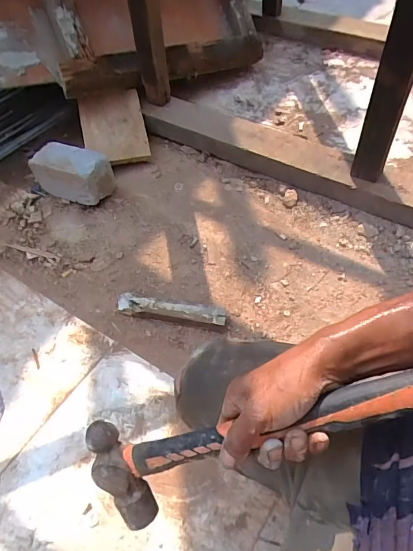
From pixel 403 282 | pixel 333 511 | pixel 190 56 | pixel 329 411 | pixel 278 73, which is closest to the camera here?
pixel 329 411

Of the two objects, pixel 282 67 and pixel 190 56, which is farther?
pixel 282 67

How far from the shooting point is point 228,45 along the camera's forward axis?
3.774 feet

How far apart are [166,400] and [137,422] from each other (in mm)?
61

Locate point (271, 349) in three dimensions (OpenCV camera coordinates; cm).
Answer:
(7.9, 8.9, 49.2)

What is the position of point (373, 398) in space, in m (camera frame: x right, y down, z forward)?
(0.137, 0.101, 0.336)

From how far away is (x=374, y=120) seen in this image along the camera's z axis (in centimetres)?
91.5

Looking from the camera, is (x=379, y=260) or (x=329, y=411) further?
(x=379, y=260)

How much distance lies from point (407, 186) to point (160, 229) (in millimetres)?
584

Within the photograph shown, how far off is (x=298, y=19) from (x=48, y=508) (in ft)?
4.983

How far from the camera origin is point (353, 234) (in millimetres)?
956

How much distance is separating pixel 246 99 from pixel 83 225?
62.7 centimetres

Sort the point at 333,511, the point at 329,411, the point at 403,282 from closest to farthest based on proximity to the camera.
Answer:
the point at 329,411 < the point at 333,511 < the point at 403,282

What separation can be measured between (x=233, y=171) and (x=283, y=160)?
125 mm

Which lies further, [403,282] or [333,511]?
[403,282]

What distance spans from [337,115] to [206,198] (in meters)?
0.522

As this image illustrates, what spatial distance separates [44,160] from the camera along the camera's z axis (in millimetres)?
956

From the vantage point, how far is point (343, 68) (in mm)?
1346

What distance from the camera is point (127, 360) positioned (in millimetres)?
781

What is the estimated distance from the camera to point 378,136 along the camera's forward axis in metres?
0.937

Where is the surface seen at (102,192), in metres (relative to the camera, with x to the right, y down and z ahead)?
(-0.253, -0.203, 0.996)

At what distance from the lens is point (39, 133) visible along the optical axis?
42.60 inches

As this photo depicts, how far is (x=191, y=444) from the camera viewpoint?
15.43 inches
